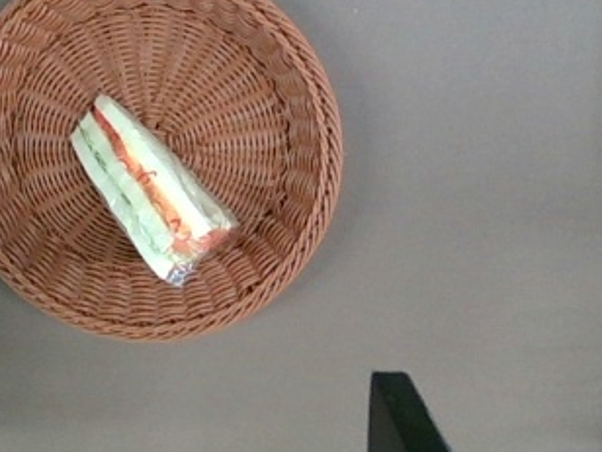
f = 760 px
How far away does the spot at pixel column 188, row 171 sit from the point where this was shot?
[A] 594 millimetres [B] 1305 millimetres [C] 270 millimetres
A
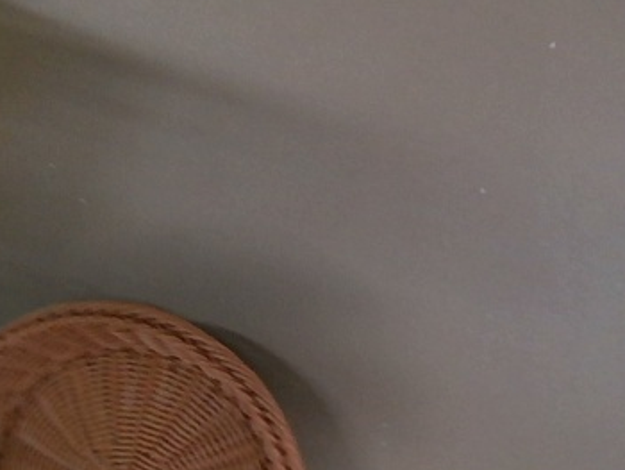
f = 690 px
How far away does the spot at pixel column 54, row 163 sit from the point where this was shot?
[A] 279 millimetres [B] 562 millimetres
B
